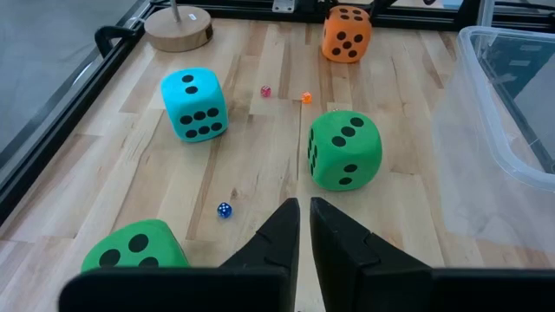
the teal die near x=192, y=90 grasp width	7.8 centimetres
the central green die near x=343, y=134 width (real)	9.0 centimetres
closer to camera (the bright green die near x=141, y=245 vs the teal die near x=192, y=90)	the bright green die
